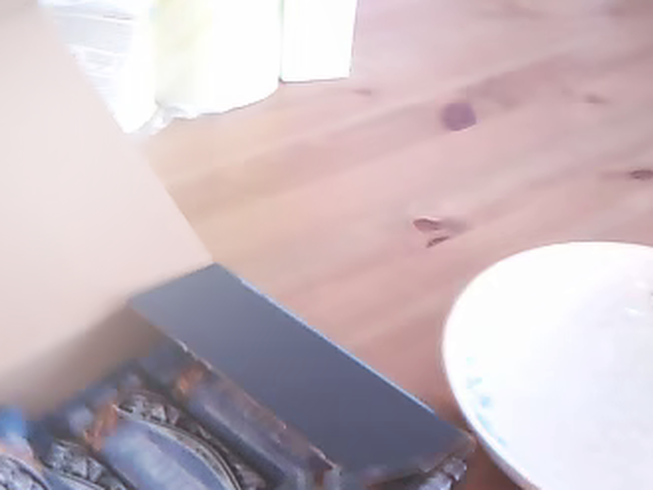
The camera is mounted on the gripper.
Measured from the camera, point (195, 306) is 0.359 metres away.
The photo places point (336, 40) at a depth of 0.699 metres.
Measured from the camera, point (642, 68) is 0.765 metres away.
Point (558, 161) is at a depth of 0.641 metres.
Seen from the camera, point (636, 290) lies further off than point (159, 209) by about 0.107 metres.
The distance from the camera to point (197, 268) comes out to 0.382 metres.
